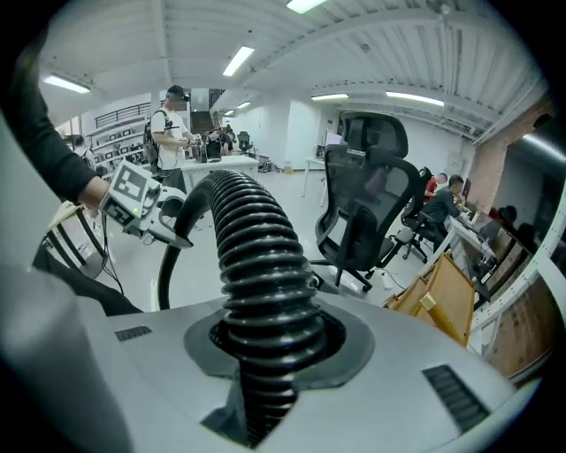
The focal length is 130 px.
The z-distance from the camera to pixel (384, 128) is 0.4 m.
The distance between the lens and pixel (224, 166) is 1.3 m.
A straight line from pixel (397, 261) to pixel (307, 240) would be 1.2 m long.
